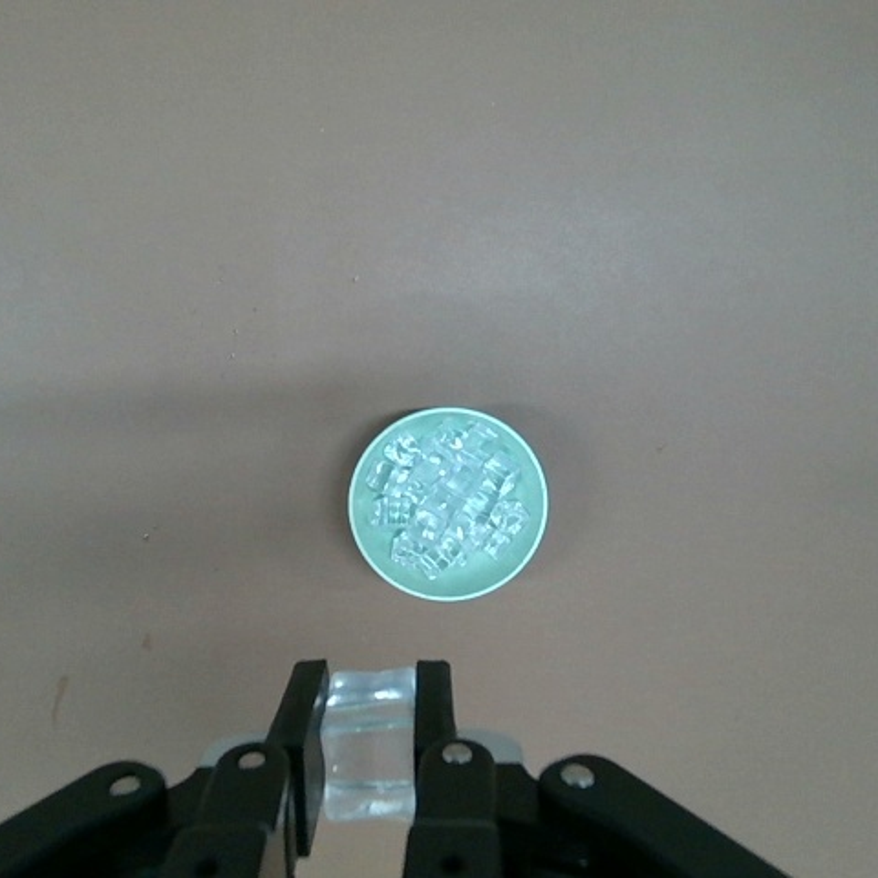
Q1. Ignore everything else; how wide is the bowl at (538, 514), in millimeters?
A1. 137

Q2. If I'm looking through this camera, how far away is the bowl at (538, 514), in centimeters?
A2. 48.6

